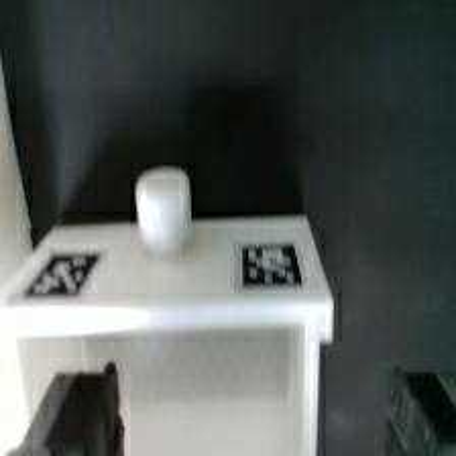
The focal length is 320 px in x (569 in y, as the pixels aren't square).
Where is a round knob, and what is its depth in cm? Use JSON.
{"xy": [163, 206], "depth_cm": 11.5}
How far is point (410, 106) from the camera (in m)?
0.131
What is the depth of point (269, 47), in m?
0.128
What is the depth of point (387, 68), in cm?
12.8
